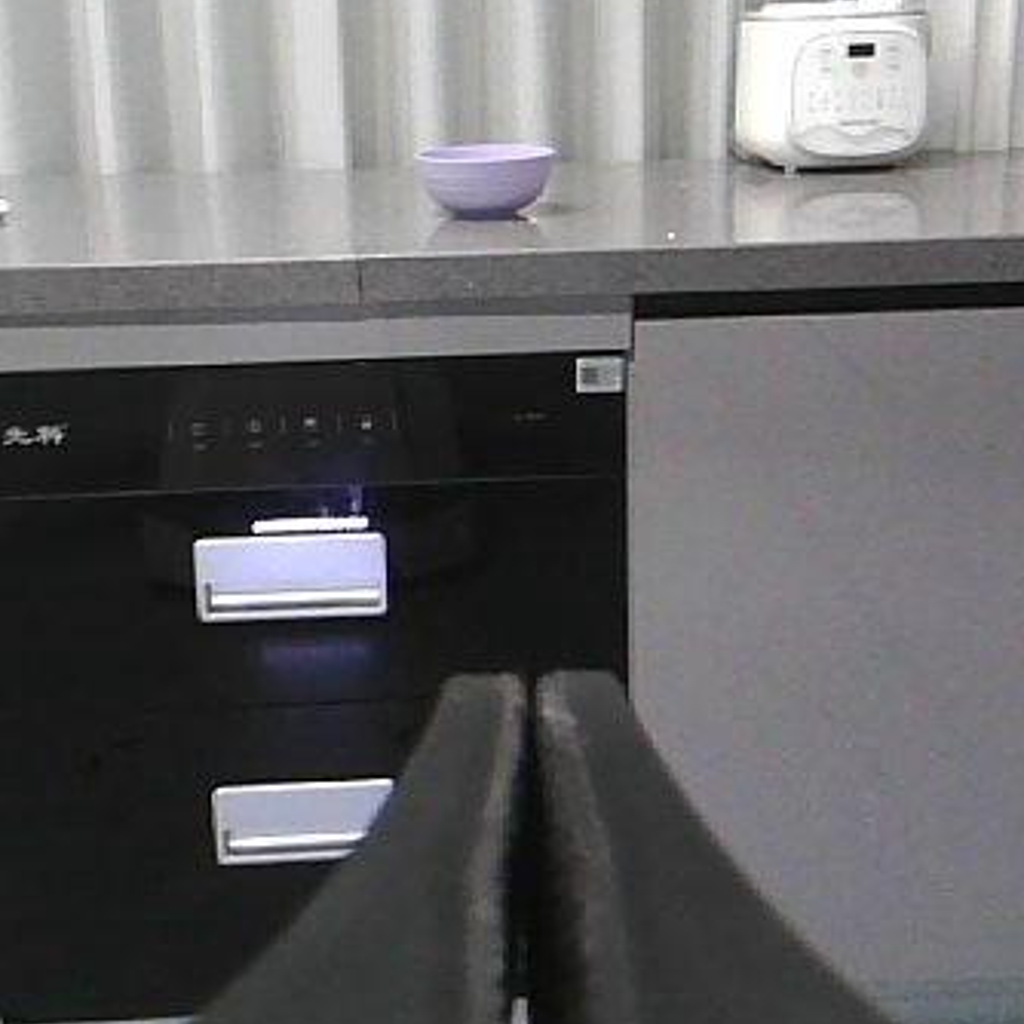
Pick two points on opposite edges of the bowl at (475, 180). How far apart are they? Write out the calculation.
Actual size ≈ 11.5 cm
Opposite edges: (421, 180), (547, 180)
Apparent size = 547 - 421 = 126 px
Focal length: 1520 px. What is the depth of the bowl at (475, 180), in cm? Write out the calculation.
Depth = focal length * actual size / apparent size = 1520 * 11.5 / 126 = 138.7 cm
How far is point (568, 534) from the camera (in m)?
1.31
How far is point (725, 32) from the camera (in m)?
1.82
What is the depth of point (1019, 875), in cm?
141.8
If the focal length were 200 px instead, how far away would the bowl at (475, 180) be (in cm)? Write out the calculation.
Depth = focal length * actual size / apparent size = 200 * 11.5 / 126 = 18.3 cm
